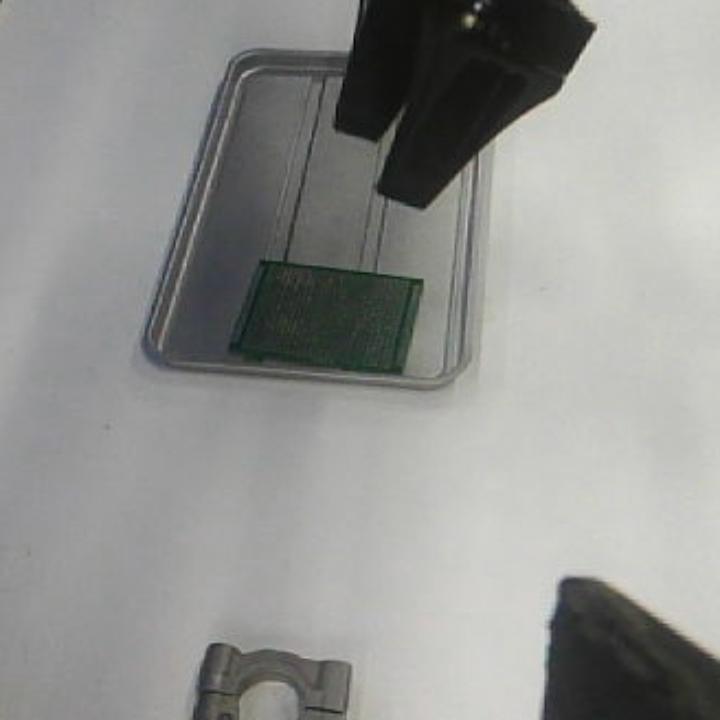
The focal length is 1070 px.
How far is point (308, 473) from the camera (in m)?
0.447
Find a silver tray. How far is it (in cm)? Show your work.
Pixel: (282, 185)
Edges: (182, 204), (484, 229)
Size in the image = √((484 − 182)² + (229 − 204)²) = 303 px
True size ≈ 15.0 cm
Distance = focal length × true size / size in the image = 1070 × 15.0 / 303 = 53.0 cm
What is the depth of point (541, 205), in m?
0.533
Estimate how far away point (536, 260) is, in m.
0.511
